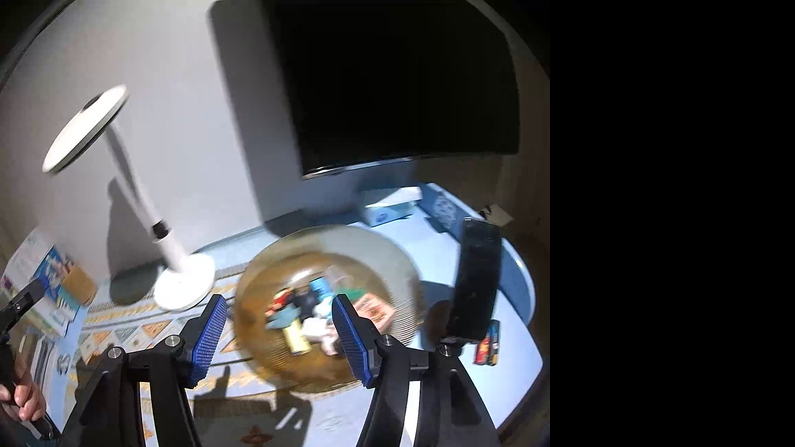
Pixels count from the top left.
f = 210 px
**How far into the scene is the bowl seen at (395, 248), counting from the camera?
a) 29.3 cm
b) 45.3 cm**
a)

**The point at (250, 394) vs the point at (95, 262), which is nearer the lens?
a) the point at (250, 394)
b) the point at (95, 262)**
a)

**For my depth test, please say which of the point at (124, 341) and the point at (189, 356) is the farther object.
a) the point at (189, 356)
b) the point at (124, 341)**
b)

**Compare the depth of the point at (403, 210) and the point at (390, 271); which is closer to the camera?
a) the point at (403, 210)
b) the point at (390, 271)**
b)

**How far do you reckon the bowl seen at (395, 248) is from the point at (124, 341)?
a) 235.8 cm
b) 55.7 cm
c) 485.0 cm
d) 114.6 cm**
b)

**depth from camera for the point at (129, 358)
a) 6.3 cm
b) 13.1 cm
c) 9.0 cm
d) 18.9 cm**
a)

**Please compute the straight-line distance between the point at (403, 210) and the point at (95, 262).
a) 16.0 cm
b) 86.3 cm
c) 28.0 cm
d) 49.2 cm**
b)

